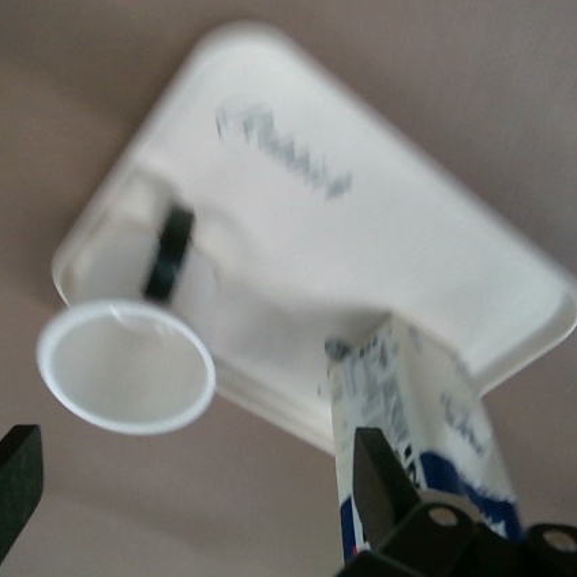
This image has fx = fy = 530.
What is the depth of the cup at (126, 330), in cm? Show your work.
Real span ≈ 12.3 cm
Opposite edges: (125, 433), (128, 228)
Span in the image = √((128 - 125)² + (433 - 228)²) = 205 px
Distance from the camera = focal length × real span / span in the image = 530 × 12.3 / 205 = 31.8 cm
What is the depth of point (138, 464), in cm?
46.9
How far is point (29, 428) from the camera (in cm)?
14.5
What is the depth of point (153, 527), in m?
0.523
